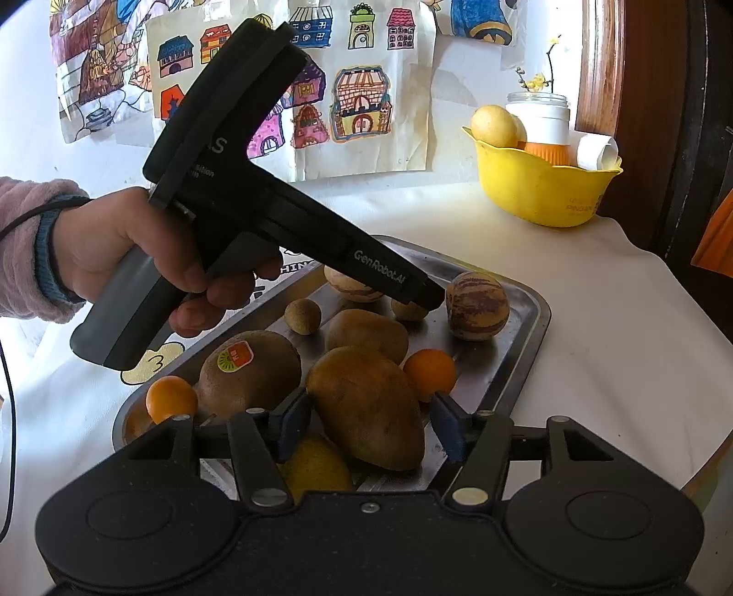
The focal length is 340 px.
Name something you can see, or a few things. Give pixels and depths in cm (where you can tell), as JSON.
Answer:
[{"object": "yellow fruit", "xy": [494, 125], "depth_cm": 32.0}, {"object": "stickered kiwi", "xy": [250, 374], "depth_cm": 17.2}, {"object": "steel tray", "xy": [527, 349], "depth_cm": 22.0}, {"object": "yellow bowl", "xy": [541, 187], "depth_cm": 32.7}, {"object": "large brown fruit", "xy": [371, 406]}, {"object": "white table", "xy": [619, 320], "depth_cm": 25.4}]

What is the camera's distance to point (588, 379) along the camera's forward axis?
210mm

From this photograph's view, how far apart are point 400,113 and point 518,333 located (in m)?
0.33

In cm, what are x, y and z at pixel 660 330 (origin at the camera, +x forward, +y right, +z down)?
(24.0, 27.7, 1.4)

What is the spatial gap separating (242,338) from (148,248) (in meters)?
0.08

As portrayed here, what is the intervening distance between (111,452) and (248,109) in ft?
0.75

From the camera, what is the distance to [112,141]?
12.34 inches

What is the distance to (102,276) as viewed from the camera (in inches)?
5.42

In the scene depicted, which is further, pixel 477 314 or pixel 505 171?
pixel 505 171

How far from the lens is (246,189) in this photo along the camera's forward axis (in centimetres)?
11.6

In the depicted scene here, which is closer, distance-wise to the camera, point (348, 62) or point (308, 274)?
point (308, 274)

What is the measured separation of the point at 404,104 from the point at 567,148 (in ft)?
0.72

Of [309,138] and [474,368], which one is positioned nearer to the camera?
[474,368]

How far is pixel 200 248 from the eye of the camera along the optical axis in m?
0.15

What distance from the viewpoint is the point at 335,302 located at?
0.28 meters

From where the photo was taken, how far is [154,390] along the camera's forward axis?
0.18 m

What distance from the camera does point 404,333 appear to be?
208mm

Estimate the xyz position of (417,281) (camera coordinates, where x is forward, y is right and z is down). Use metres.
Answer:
(0.160, 0.022, -0.016)
